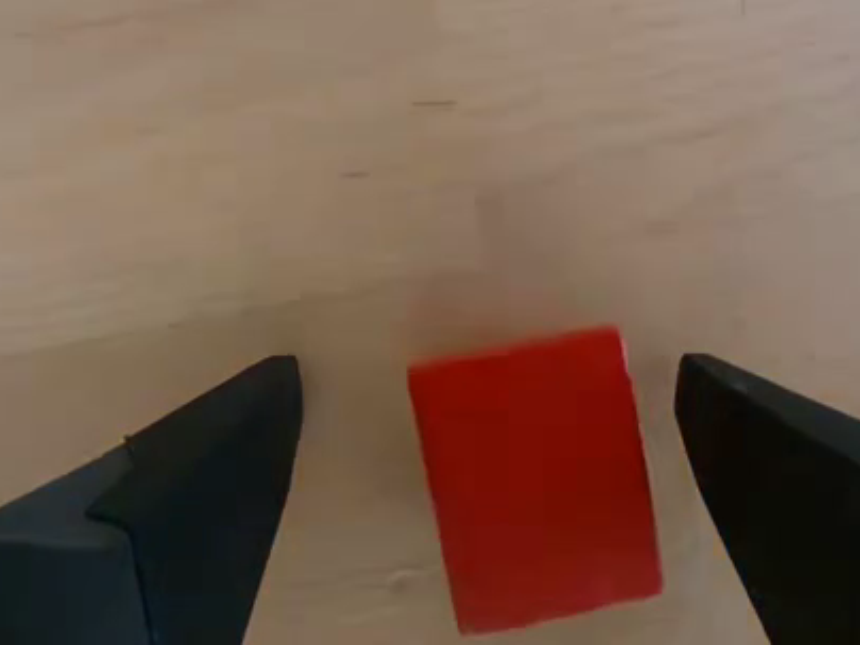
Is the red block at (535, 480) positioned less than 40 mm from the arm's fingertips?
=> Yes.
